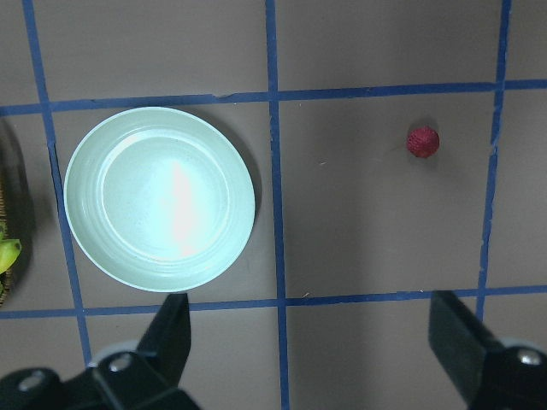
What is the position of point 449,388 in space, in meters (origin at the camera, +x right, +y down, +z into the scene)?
(0.219, 0.240, 0.518)

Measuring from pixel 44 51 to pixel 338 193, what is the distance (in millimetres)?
341

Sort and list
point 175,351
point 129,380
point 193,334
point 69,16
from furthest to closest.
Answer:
point 193,334 > point 69,16 > point 175,351 > point 129,380

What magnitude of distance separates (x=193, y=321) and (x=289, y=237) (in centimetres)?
15.7

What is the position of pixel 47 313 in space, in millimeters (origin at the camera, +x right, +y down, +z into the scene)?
(-279, 131, 477)

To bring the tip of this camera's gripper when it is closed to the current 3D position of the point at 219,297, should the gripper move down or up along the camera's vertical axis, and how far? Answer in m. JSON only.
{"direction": "down", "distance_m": 0.074}

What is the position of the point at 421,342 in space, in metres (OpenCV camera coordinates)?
(0.177, 0.173, 0.500)

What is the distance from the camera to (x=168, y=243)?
17.82 inches

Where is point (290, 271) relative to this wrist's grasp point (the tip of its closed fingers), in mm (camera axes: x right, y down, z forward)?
(0, 41, 312)

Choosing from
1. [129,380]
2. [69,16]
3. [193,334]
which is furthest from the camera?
[193,334]

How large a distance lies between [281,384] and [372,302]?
158 millimetres

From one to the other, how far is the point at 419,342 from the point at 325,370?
12.3cm

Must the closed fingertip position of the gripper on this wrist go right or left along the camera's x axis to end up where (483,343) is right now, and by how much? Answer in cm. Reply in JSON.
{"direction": "right", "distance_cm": 4.4}

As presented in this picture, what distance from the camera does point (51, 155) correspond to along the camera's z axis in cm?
43.2

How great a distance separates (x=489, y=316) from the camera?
1.617 feet

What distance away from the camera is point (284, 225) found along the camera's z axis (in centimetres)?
45.7

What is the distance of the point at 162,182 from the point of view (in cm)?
43.6

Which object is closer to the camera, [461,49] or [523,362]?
[523,362]

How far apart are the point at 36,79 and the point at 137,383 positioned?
426mm

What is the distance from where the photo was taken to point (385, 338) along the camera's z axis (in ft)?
1.63

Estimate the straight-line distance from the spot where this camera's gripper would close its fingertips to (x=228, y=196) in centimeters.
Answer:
29.1

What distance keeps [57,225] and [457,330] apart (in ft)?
1.47

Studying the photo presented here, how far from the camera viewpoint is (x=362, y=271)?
1.554ft

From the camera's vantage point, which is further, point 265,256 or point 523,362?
point 265,256

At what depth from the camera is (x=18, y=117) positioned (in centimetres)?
42.2

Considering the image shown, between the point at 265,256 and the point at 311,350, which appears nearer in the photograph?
the point at 265,256

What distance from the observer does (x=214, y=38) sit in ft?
1.33
